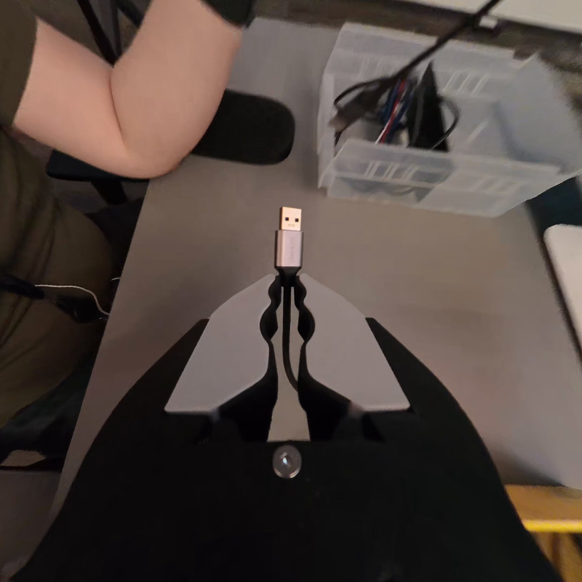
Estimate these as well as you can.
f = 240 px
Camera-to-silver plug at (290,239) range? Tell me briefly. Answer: The camera is 13.7 cm from the silver plug at (290,239).
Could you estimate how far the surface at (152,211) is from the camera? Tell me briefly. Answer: Approximately 32.0 cm.
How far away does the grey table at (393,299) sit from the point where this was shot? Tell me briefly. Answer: I'd say 31.6 cm.
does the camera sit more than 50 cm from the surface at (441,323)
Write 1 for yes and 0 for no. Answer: 0
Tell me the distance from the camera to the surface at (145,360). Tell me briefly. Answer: The surface at (145,360) sits about 26.1 cm away.
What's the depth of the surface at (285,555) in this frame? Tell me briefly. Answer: Estimated at 3.9 cm.
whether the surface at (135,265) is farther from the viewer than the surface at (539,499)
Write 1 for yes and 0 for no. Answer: 1
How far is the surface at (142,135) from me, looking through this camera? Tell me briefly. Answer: Maybe 26.3 cm.
